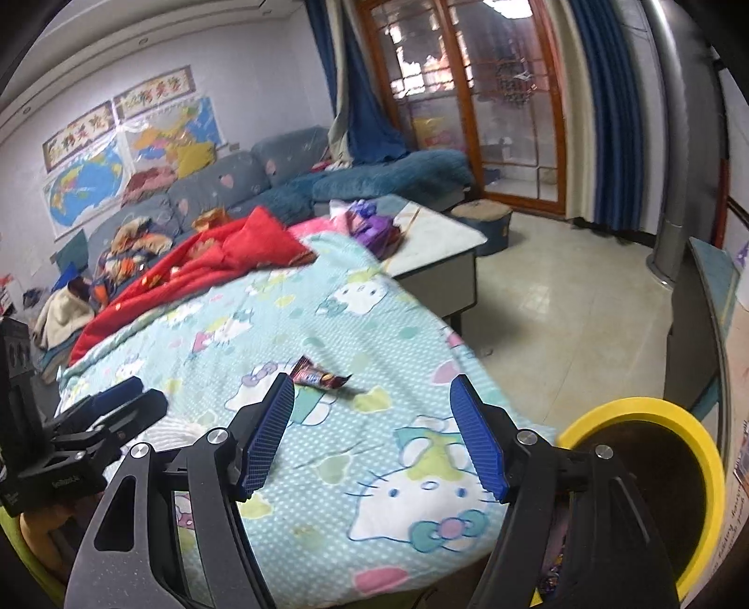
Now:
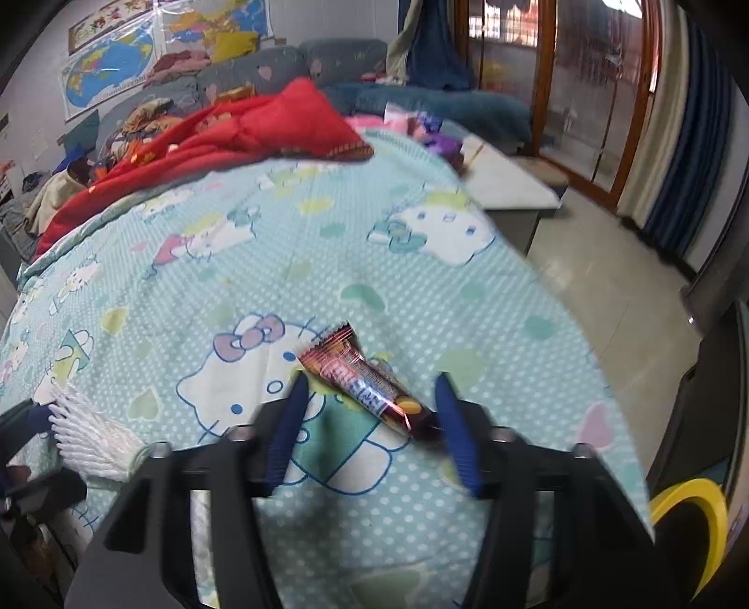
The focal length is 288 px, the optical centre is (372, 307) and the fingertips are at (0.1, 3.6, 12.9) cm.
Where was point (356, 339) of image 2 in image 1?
[310, 360]
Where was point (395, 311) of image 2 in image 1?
[330, 345]
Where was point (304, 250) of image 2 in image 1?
[282, 327]
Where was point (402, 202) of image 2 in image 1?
[334, 286]
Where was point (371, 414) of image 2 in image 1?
[320, 391]
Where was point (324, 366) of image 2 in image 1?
[296, 374]
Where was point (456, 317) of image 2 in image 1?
[359, 340]
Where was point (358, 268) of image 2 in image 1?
[311, 330]
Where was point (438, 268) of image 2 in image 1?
[352, 319]
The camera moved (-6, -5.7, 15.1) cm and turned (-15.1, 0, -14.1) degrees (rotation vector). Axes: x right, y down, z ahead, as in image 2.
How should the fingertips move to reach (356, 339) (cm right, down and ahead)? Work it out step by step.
Same point in image 1: (310, 360)
Lens distortion: small
Without the rotation = (310, 360) rotated by (15.1, 0, 14.1) degrees = (309, 268)
Disparity in y = 268 − 339 = -71 px
Pixels from centre = 268 − 307 = -39 px
Depth = (focal length × move down − pixels from centre × move ahead) ÷ disparity = (288 × (-5.7) − (-39) × 15.1) ÷ (-71) = (-1641.6 − (-588.9)) ÷ (-71) = -1052.7 ÷ (-71) = 14.8 cm
Right of the camera = (x − centre x) × depth ÷ focal length = (356 − 372) × 14.8 ÷ 288 = -0.8 cm
Down from the camera = (y − centre y) × depth ÷ focal length = (339 − 307) × 14.8 ÷ 288 = 1.6 cm
From the fingertips = (right, down, depth) − fingertips = (-0.8, 1.6, 14.8) − (0.1, 3.6, 12.9) = (-0.9, -2.0, 1.9) cm
Would the fingertips close on that exact spot? no
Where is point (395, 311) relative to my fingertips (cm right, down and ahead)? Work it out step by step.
Same point in image 1: (330, 345)
Lens distortion: small
Without the rotation = (330, 345) rotated by (15.1, 0, 14.1) degrees = (331, 258)
Disparity in x = 331 − 395 = -64 px
Pixels from centre = 331 − 372 = -41 px
Depth = (focal length × move right − pixels from centre × move ahead) ÷ disparity = (288 × (-6) − (-41) × 15.1) ÷ (-64) = (-1728 − (-619.1)) ÷ (-64) = -1108.9 ÷ (-64) = 17.3 cm
Right of the camera = (x − centre x) × depth ÷ focal length = (395 − 372) × 17.3 ÷ 288 = 1.4 cm
Down from the camera = (y − centre y) × depth ÷ focal length = (311 − 307) × 17.3 ÷ 288 = 0.2 cm
From the fingertips = (right, down, depth) − fingertips = (1.4, 0.2, 17.3) − (0.1, 3.6, 12.9) = (1.3, -3.4, 4.4) cm
Would the fingertips close on that exact spot? no
